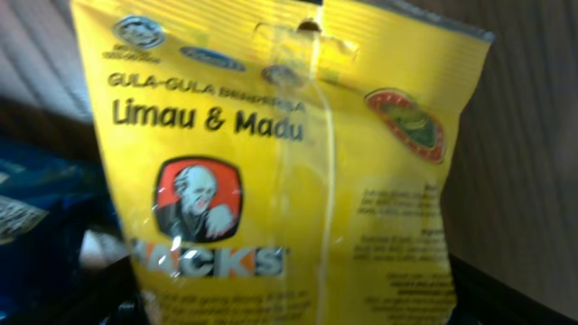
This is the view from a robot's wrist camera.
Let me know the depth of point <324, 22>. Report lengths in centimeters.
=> Close to 9.2 centimeters.
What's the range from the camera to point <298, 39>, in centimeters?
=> Close to 9.1 centimeters.
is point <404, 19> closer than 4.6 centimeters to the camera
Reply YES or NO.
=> NO
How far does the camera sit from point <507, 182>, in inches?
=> Its depth is about 4.6 inches.
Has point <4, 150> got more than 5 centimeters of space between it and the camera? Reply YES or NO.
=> YES
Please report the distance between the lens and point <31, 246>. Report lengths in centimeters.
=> Point <31, 246> sits about 6.9 centimeters away.
